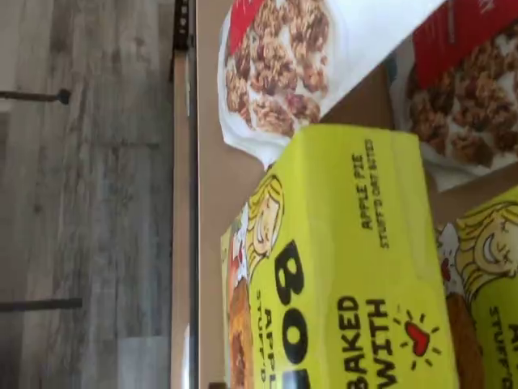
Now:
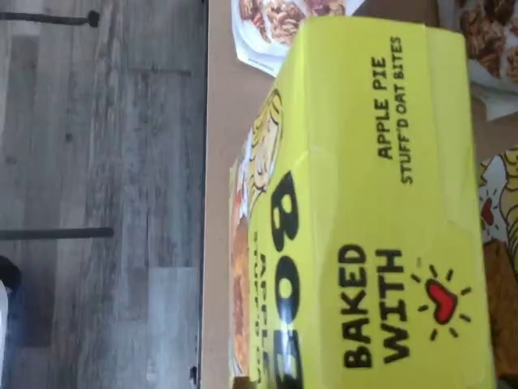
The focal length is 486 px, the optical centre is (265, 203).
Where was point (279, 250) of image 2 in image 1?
[286, 303]
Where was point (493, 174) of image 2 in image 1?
[447, 237]
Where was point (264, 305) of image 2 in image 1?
[271, 353]
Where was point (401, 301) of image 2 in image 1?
[387, 340]
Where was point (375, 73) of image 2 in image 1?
[355, 166]
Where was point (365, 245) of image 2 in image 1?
[357, 296]
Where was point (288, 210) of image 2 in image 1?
[293, 270]
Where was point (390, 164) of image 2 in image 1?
[371, 233]
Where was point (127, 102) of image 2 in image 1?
[97, 174]
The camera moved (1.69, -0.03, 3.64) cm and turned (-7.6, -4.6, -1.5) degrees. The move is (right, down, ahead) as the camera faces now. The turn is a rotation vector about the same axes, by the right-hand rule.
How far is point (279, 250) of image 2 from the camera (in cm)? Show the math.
Same point in image 1: (286, 303)
Lens distortion: small
With the camera's turn undone = (286, 303) rotated by (7.6, 4.6, 1.5) degrees = (323, 239)
Disparity in x = 323 - 279 = 44 px
Pixels from centre = 323 - 265 = 58 px
Depth = (focal length * move right - pixels from centre * move ahead) / disparity = (486 * 1.69 - 58 * 3.64) / 44 = (821.34 - 211.12) / 44 = 610.22 / 44 = 13.9 cm
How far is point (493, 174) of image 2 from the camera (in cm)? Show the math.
Same point in image 1: (447, 237)
Lens distortion: small
With the camera's turn undone = (447, 237) rotated by (7.6, 4.6, 1.5) degrees = (493, 178)
Disparity in y = 178 - 174 = 4 px, too small to triangulate
Estimated depth ≈ 22.6 cm
